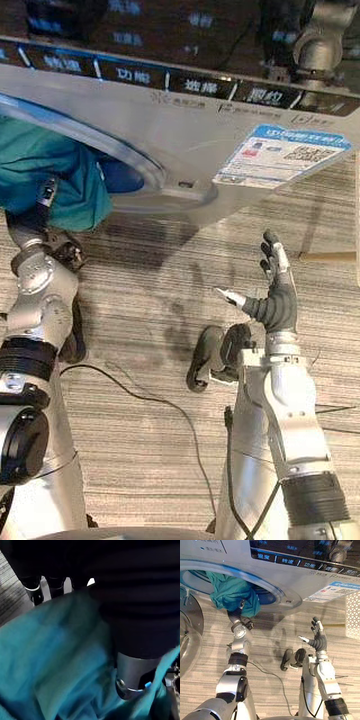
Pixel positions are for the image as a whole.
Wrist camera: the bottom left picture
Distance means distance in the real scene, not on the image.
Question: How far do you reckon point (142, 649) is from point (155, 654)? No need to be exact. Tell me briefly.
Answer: roughly 1 centimetre

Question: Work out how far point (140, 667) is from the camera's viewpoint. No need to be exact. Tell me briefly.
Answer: Close to 7 centimetres.

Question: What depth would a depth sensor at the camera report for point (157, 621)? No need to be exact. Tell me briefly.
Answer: Depth: 6 centimetres.

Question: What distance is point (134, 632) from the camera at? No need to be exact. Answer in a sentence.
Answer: Point (134, 632) sits about 6 centimetres away.

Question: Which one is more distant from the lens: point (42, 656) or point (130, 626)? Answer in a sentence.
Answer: Point (42, 656) is deeper.

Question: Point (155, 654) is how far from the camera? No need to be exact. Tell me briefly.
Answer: Estimated at 7 centimetres.

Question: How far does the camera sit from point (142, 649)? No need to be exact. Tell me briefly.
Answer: 7 centimetres.

